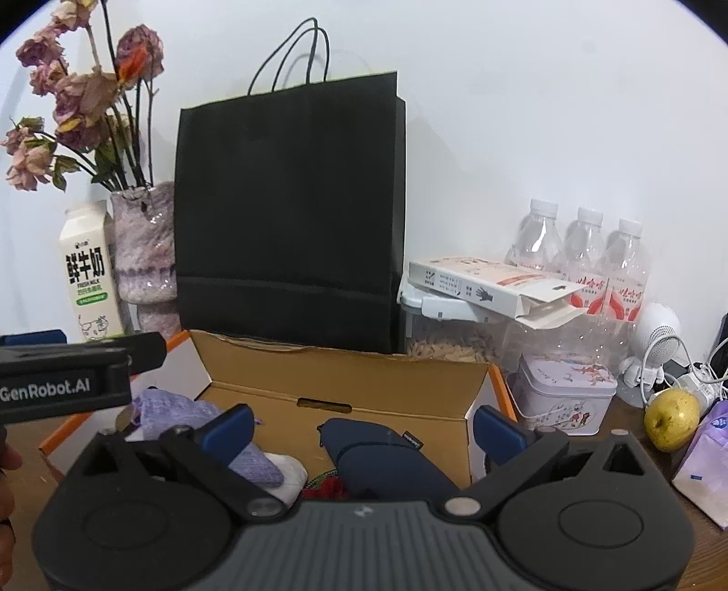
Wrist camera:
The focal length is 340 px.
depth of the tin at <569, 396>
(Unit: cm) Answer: 28.3 cm
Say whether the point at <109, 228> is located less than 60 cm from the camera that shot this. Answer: yes
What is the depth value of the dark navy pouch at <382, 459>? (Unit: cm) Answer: 20.2 cm
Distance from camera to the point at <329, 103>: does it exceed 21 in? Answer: no
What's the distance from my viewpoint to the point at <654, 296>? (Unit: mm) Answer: 344 mm
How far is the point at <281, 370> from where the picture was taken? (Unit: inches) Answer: 13.5 in
